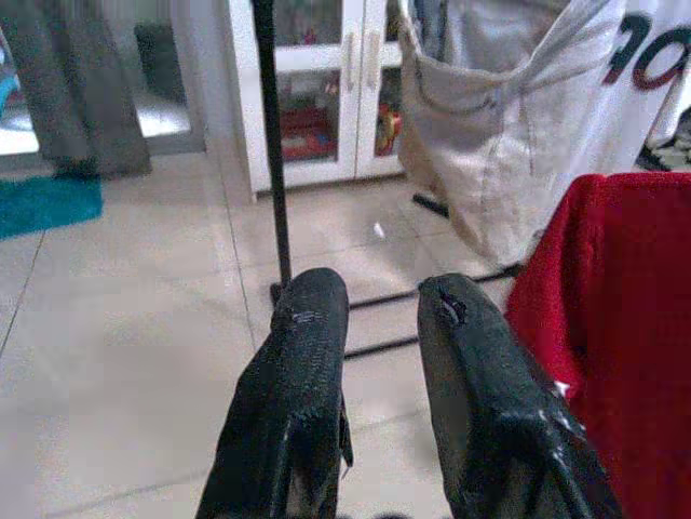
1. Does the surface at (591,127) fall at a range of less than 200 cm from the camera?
yep
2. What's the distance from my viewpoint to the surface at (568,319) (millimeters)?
~387 mm
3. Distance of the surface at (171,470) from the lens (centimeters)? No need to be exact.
~83 cm
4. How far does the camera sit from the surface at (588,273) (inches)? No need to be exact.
~15 in
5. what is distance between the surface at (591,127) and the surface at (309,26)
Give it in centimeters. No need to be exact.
~78 cm
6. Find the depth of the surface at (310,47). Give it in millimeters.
~1189 mm
